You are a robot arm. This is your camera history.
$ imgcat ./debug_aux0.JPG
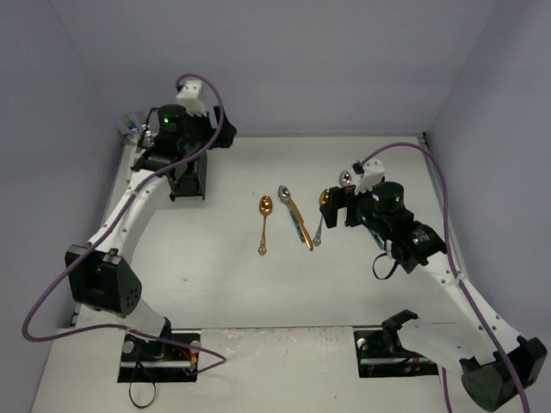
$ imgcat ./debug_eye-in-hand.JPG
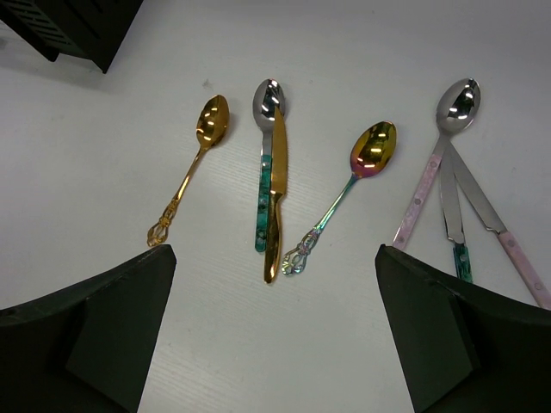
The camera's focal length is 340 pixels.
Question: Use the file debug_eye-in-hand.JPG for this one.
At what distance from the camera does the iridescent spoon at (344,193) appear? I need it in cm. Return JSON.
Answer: {"value_cm": 38.6}

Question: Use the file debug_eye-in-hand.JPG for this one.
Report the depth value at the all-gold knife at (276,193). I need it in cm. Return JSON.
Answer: {"value_cm": 39.6}

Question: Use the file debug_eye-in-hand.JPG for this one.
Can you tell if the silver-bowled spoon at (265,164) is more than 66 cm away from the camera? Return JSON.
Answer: {"value": false}

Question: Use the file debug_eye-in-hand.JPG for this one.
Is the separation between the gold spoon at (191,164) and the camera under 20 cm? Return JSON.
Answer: {"value": false}

